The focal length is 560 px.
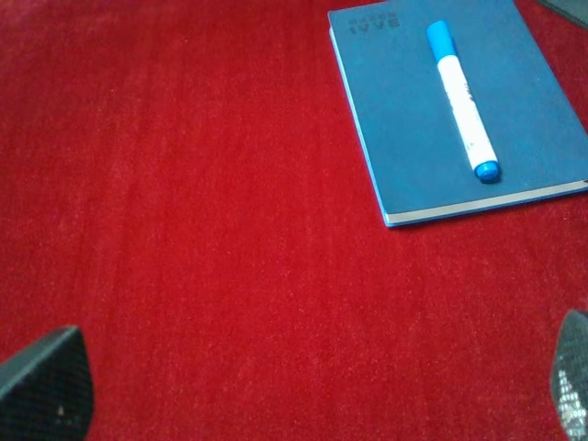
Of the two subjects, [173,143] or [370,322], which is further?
[173,143]

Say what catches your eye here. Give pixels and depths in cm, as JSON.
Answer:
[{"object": "pen", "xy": [461, 101], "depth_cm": 39.9}, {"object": "blue notebook", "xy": [405, 148], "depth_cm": 40.1}]

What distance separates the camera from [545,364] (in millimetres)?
98

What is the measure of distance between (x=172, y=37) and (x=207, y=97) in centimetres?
8.0

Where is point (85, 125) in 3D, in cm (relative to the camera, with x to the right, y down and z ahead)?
(-17.1, -7.9, 44.9)

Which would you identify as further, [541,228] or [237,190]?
[237,190]

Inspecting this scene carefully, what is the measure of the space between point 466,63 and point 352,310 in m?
0.216

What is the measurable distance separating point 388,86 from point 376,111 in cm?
2.5

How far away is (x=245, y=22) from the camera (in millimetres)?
496

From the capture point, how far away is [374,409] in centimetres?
32.8

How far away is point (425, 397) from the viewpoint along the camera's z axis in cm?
33.0

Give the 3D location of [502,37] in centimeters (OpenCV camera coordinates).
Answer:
(16.0, -14.8, 44.5)

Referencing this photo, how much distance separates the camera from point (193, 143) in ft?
1.421

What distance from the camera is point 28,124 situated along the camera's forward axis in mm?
453

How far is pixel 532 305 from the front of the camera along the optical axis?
13.90 inches

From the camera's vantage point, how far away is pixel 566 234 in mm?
375

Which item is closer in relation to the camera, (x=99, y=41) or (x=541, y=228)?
(x=541, y=228)

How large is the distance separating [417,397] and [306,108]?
9.18 inches
